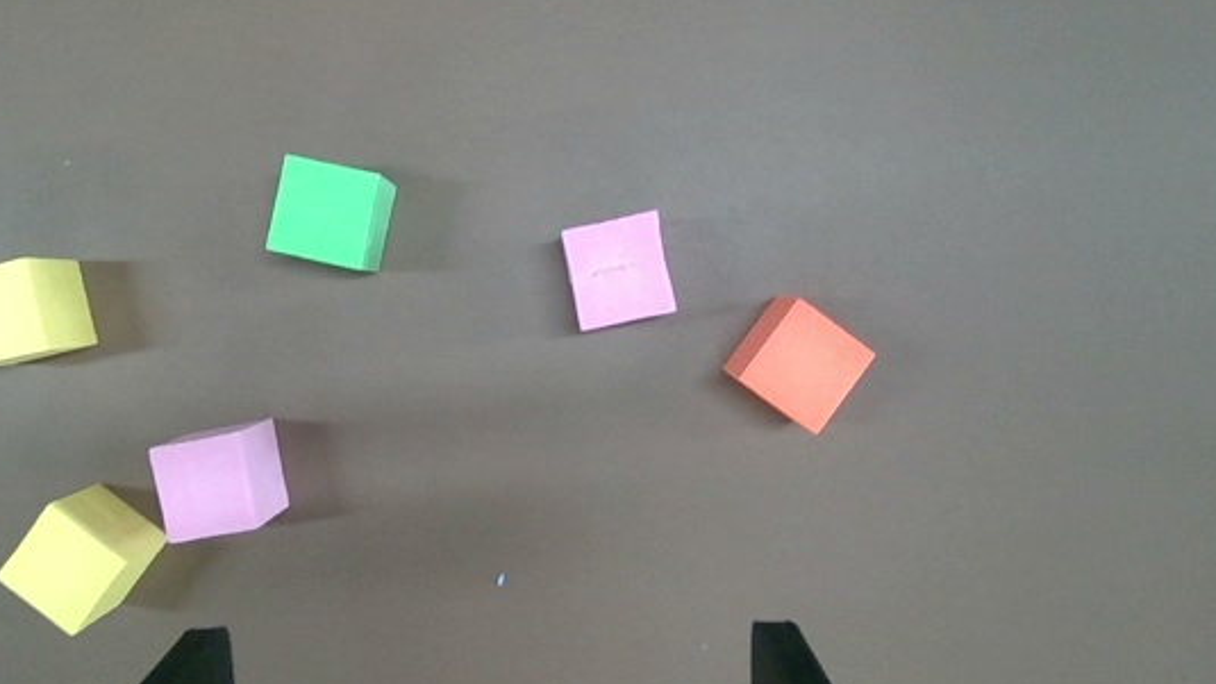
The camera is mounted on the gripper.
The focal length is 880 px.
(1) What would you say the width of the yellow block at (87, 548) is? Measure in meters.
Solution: 0.071
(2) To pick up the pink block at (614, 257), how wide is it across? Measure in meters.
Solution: 0.056
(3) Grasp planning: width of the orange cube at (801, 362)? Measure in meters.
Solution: 0.070
